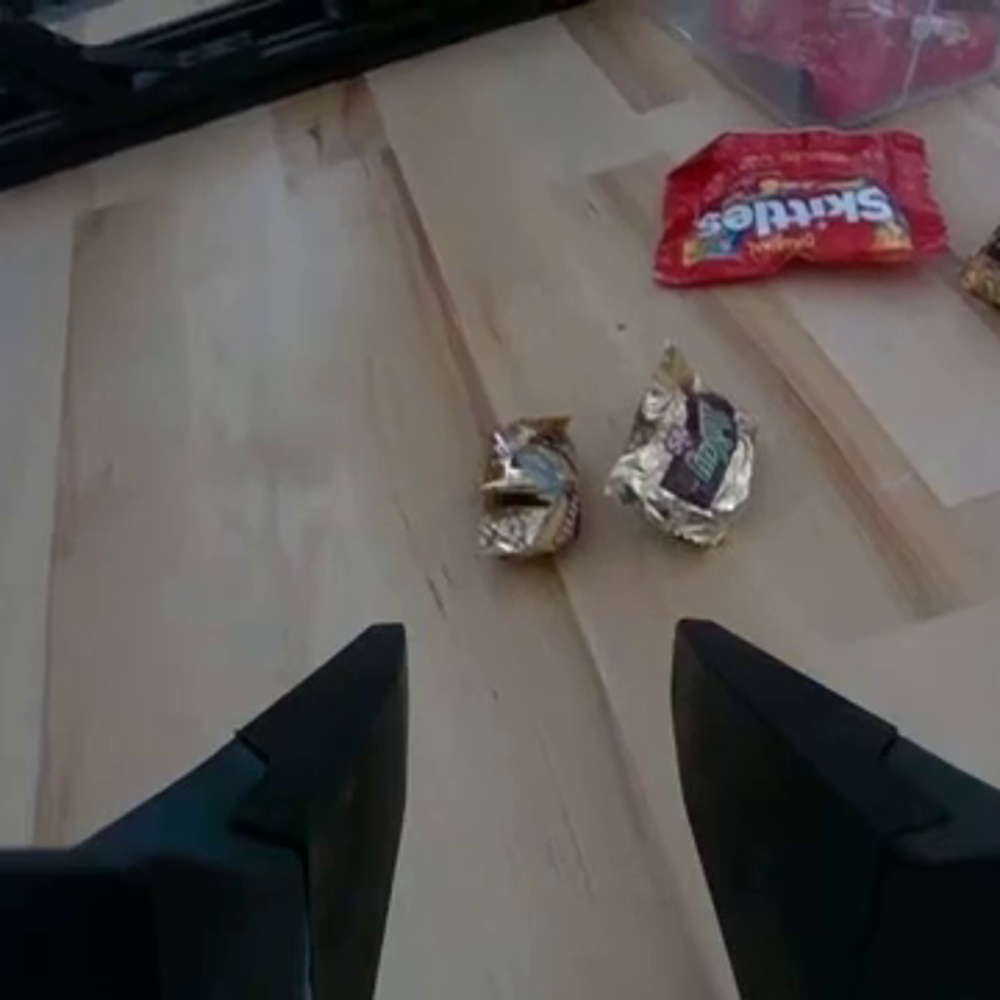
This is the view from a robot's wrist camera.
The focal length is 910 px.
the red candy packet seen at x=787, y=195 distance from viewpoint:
281mm
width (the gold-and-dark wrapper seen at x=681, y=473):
31mm
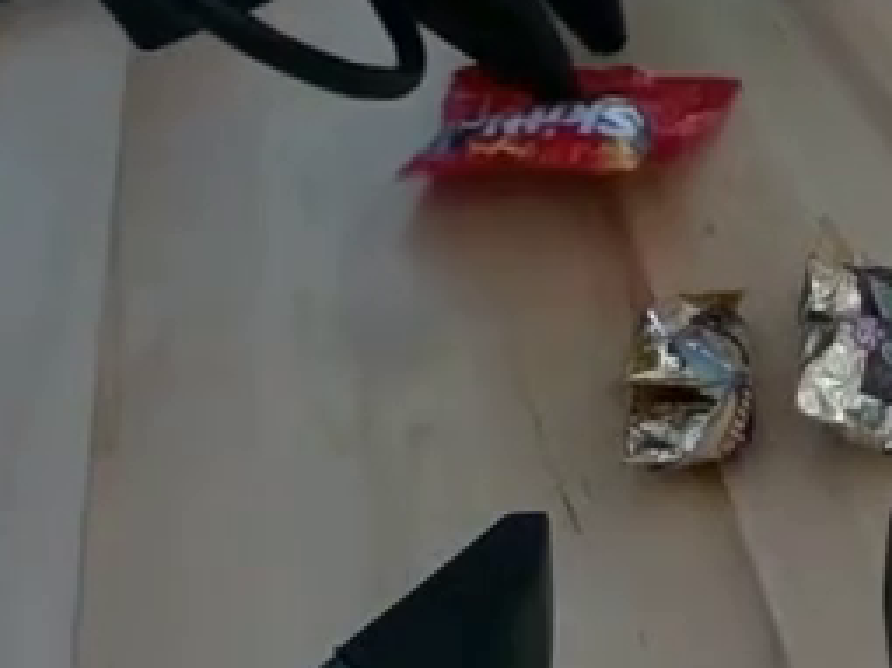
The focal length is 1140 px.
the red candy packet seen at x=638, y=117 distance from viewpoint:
288mm
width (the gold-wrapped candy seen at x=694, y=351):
25mm
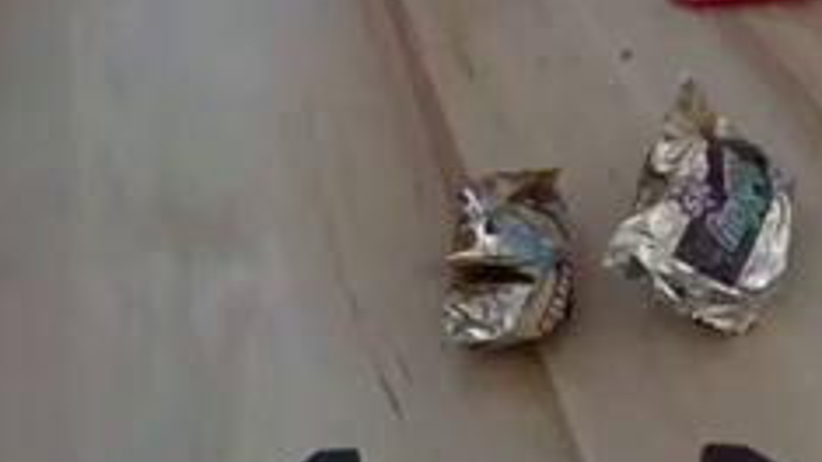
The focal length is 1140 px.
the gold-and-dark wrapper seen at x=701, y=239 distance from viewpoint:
216mm
